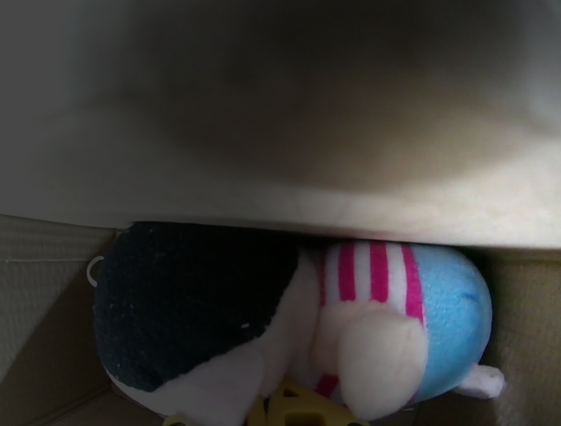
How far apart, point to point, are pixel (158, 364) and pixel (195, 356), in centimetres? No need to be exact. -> 1 centimetre.
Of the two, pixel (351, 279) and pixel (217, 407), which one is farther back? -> Pixel (351, 279).
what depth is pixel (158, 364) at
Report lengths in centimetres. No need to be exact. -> 7 centimetres.
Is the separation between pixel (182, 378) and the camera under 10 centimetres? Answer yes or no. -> Yes.
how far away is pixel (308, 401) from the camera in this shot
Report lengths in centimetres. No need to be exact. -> 7 centimetres.
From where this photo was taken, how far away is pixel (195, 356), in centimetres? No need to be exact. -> 7 centimetres.
